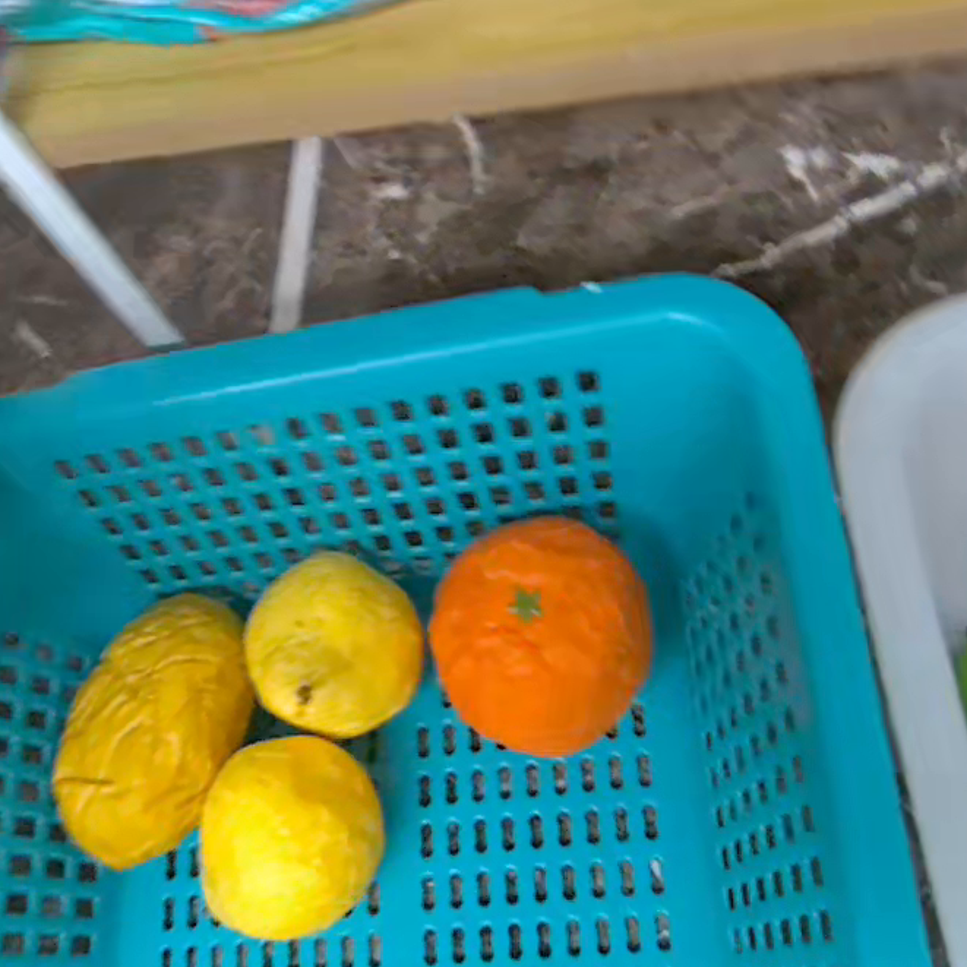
When passing the orange fruit at (543, 631) over to the yellow toy fruit at (338, 625), does the object travel rightward in the photo?
A) no
B) yes
-> A
Should a gripper that must stay clear of the orange fruit at (543, 631) avoid moving left from the yellow toy fruit at (338, 625), as seen by the camera?
A) no
B) yes
-> A
